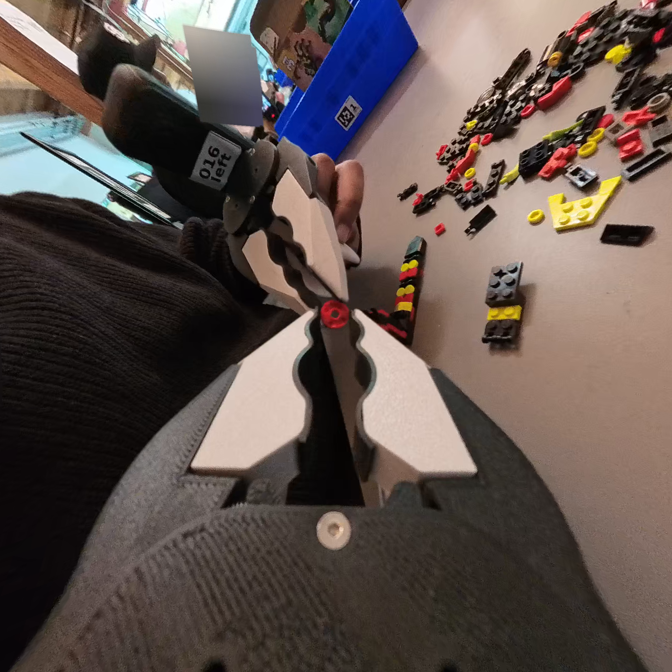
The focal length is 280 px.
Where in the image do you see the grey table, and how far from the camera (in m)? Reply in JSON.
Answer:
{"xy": [545, 454], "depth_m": 0.126}

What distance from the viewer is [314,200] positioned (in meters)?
0.165

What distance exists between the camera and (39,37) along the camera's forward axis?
1284 mm

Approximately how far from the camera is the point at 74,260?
0.821ft

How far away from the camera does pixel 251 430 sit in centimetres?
7.2

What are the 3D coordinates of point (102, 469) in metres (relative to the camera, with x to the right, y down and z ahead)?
(-0.140, 0.080, 0.170)

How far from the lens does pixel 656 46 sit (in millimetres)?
154

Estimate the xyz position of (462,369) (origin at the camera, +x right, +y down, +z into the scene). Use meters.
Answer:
(0.078, 0.021, 0.173)

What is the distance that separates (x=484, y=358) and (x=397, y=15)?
52.4 cm

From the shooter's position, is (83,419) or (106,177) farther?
(106,177)

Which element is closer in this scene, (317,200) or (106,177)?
(317,200)

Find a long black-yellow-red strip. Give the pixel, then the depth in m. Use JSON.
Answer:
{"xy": [409, 287], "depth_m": 0.224}

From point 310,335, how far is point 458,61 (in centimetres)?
41.1

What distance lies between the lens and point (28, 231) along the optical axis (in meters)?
0.251

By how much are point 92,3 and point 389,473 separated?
21.550 feet

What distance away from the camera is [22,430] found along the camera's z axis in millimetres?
155

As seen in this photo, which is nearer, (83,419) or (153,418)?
(83,419)

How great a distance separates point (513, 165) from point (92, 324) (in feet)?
1.082

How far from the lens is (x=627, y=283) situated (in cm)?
12.8
